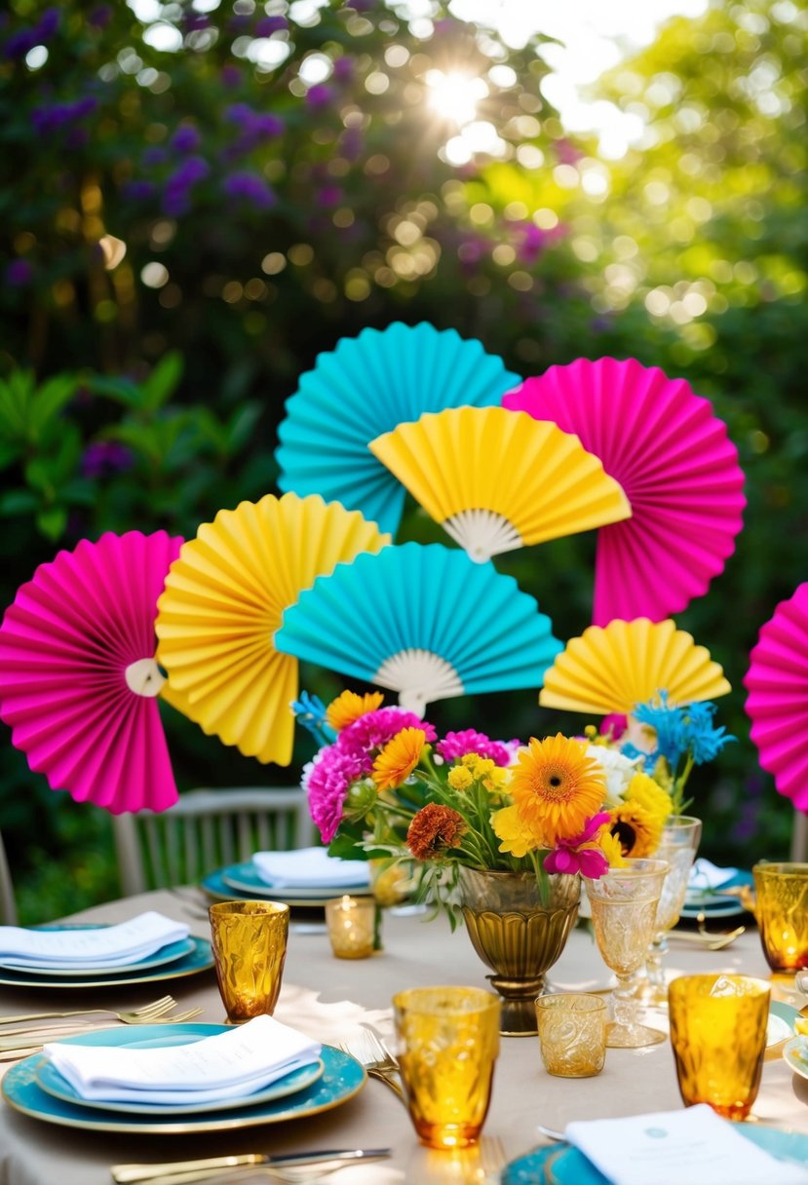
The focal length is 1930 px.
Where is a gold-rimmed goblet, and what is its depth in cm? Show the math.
Location: (669, 903)
Edges: (649, 1005), (685, 816)
Size in pixels = sqrt((685 - 649)^2 + (1005 - 816)^2) = 192 px
Physical size: about 18.2 cm
Depth = focal length * physical size / size in pixels = 1930 * 18.2 / 192 = 182.9 cm
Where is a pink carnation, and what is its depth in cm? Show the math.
Location: (378, 733)
Edges: (339, 746), (424, 720)
Size in pixels = sqrt((424 - 339)^2 + (746 - 720)^2) = 89 px
Physical size: about 8.0 cm
Depth = focal length * physical size / size in pixels = 1930 * 8.0 / 89 = 173.5 cm
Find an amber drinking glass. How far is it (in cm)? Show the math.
Location: (626, 939)
Edges: (626, 1047), (628, 860)
Size in pixels = sqrt((628 - 626)^2 + (1047 - 860)^2) = 187 px
Physical size: about 16.1 cm
Depth = focal length * physical size / size in pixels = 1930 * 16.1 / 187 = 166.2 cm
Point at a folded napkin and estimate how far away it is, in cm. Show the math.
Location: (185, 1065)
Edges: (61, 1075), (318, 1053)
Size in pixels = sqrt((318 - 61)^2 + (1075 - 1053)^2) = 258 px
Physical size: about 19.6 cm
Depth = focal length * physical size / size in pixels = 1930 * 19.6 / 258 = 146.6 cm
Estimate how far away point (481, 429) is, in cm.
191.1
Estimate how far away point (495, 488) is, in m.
1.940
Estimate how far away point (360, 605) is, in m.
1.831
